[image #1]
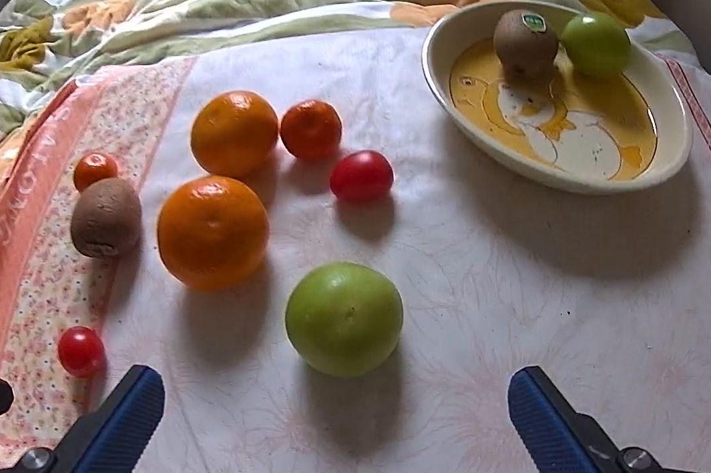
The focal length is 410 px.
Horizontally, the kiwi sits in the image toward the right.
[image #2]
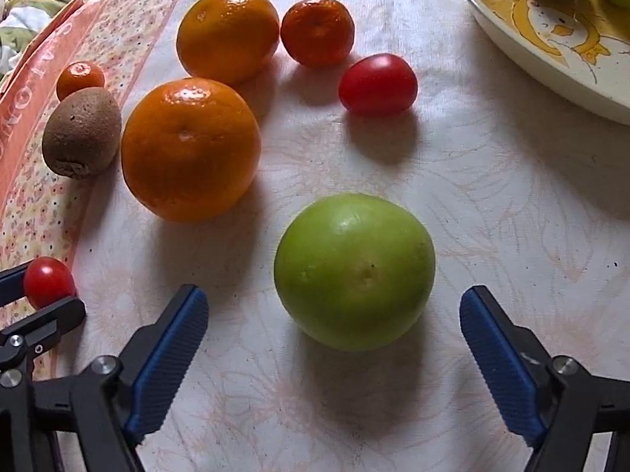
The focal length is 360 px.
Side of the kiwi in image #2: left.
